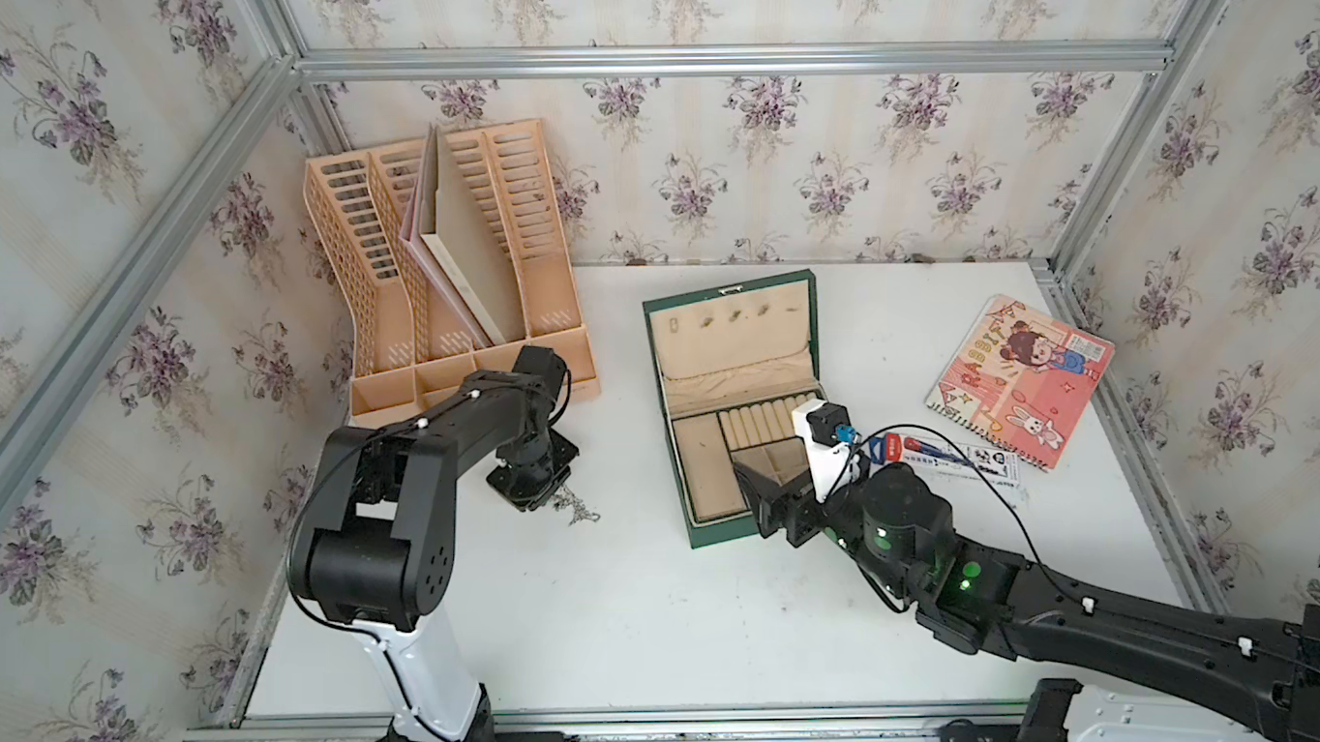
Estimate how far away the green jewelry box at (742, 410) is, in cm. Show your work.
Physical span ≈ 21.9 cm
Opposite edges: (666, 424), (819, 395)
Span in pixels = √((819 - 666)² + (424 - 395)²) = 156 px
Focal length ≈ 710 px
Distance = focal length · physical span / span in pixels = 710 · 21.9 / 156 = 99.7 cm
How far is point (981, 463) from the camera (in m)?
0.971
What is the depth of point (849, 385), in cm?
106.1
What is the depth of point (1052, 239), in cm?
125.2
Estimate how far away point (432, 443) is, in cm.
52.2
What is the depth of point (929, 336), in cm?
113.3
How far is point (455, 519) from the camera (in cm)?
53.7
